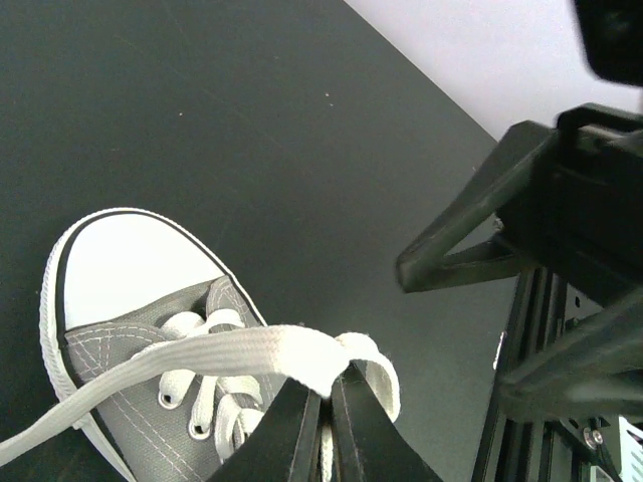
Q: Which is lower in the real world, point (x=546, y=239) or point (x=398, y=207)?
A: It's point (x=398, y=207).
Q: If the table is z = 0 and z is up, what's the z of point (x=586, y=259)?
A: Its height is 5.5 inches.
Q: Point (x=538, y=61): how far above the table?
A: Its height is 3.7 inches.
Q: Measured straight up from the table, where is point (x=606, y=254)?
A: It's 5.8 inches up.
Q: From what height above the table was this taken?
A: It's 8.1 inches up.
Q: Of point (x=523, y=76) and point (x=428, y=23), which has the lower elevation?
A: It's point (x=428, y=23).
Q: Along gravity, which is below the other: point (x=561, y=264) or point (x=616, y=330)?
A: It's point (x=561, y=264).
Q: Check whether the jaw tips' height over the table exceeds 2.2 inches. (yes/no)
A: yes
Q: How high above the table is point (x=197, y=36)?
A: Its height is 0.0 inches.
